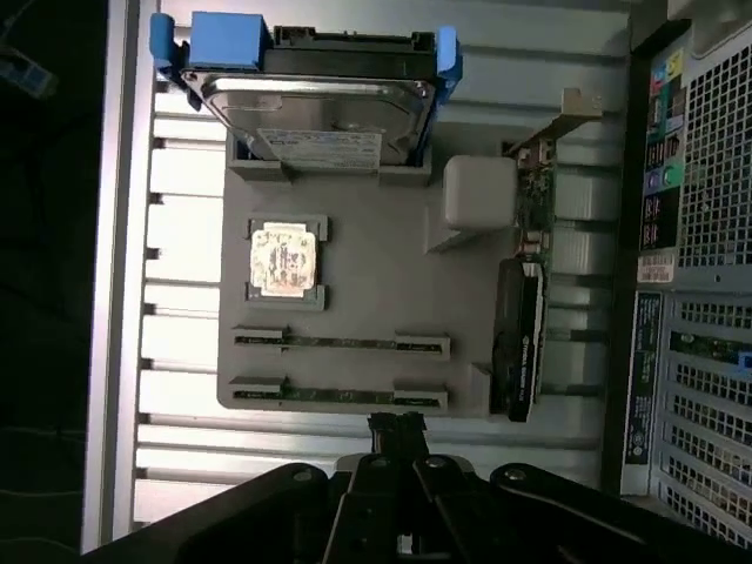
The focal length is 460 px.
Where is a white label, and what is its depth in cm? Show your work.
Position in the image: (301, 149)
Edge pixels: (271, 148), (380, 152)
Size in pixels = √((380 − 271)² + (152 − 148)²) = 109 px
Physical size ≈ 6.1 cm
Distance = focal length × physical size ÷ size in pixels = 460 × 6.1 ÷ 109 = 25.7 cm
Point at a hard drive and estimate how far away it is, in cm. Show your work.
Position in the image: (314, 100)
Edge pixels: (179, 85), (443, 102)
Size in pixels = √((443 − 179)² + (102 − 85)²) = 265 px
Physical size ≈ 11.0 cm
Distance = focal length × physical size ÷ size in pixels = 460 × 11.0 ÷ 265 = 19.1 cm
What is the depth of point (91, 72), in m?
1.141
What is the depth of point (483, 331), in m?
0.319
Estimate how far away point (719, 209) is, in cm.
24.1
